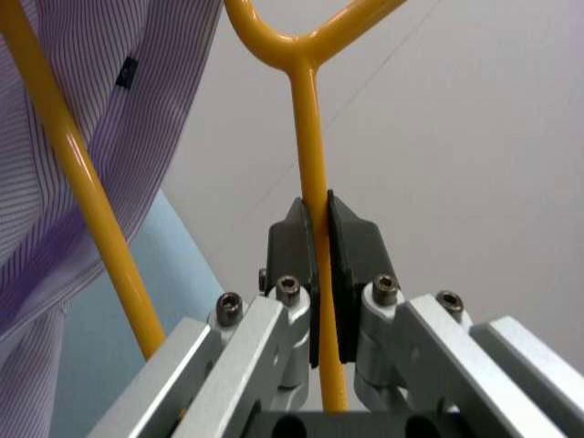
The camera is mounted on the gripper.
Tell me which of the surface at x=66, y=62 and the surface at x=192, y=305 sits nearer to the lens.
the surface at x=66, y=62

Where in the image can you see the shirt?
x=100, y=137

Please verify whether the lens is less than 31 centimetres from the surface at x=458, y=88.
no

